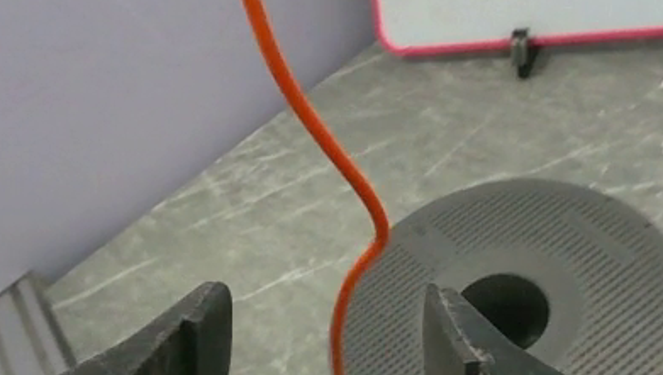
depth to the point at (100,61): 63.6 cm
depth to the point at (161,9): 64.6 cm
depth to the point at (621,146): 53.5 cm
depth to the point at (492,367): 9.8 cm
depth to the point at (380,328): 42.1 cm
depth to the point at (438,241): 44.9 cm
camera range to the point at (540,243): 42.1 cm
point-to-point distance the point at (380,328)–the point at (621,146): 24.4 cm
